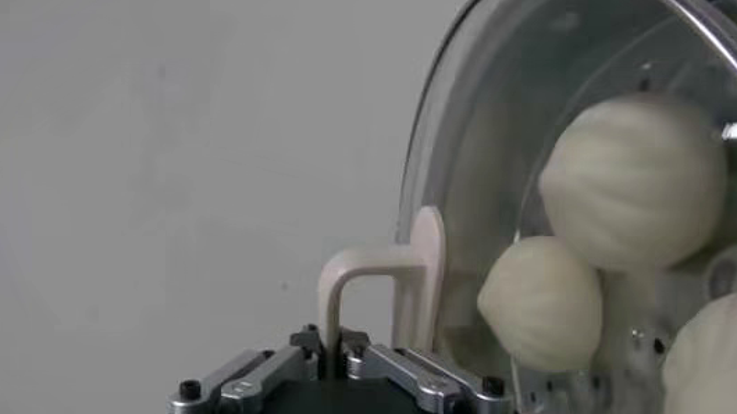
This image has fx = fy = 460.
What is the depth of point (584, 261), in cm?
23.6
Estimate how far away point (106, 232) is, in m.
0.505
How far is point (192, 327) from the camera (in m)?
0.517
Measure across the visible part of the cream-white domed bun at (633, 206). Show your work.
True size ≈ 7.3 cm
Endpoints: (633, 95), (633, 268)
Apparent size = 268 − 95 = 173 px
